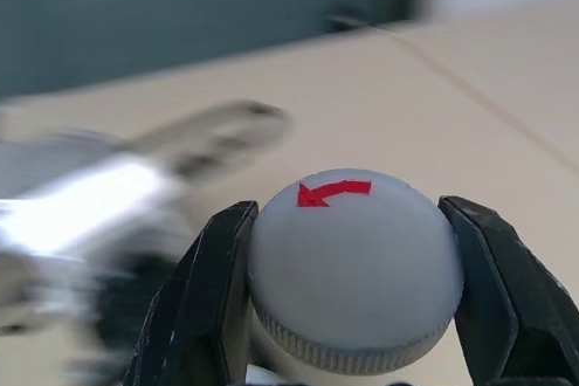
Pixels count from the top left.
Could you tell me whether the round grey cap would fit into a gap 2 cm wide? Answer yes or no. no
What depth does the camera see the round grey cap at in centimetres? Tell me briefly. Estimated at 10.6 cm.
